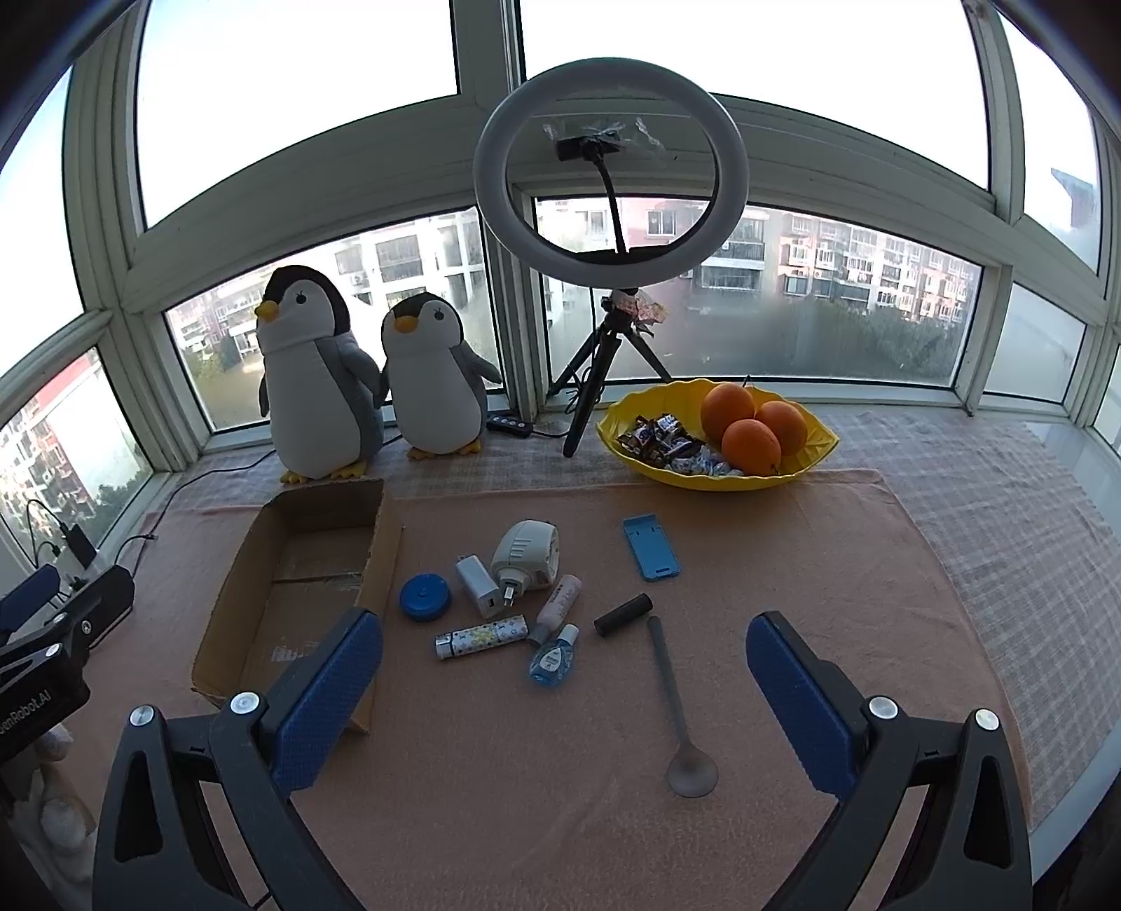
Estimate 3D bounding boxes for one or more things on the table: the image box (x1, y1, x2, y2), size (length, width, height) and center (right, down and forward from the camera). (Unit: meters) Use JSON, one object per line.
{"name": "small blue bottle", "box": [529, 624, 579, 687], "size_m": [0.055, 0.026, 0.018], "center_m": [-0.001, 0.161, 0.320]}
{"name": "white plug-in device", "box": [490, 519, 559, 608], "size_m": [0.072, 0.048, 0.053], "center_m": [-0.029, 0.099, 0.378]}
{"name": "white plug-in device", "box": [455, 555, 503, 619], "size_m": [0.047, 0.023, 0.035], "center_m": [-0.072, 0.120, 0.370]}

